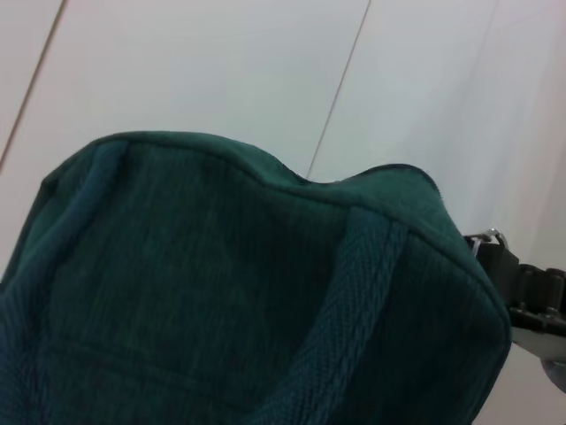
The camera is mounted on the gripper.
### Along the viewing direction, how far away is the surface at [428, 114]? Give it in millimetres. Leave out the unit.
922

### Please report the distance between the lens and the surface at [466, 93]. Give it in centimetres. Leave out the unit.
100.4

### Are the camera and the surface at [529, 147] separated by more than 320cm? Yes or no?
No

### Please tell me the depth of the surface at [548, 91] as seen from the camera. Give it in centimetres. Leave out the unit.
132.6

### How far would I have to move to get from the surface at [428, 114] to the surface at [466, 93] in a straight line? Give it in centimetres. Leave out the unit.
13.4

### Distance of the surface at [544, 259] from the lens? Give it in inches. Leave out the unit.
59.9

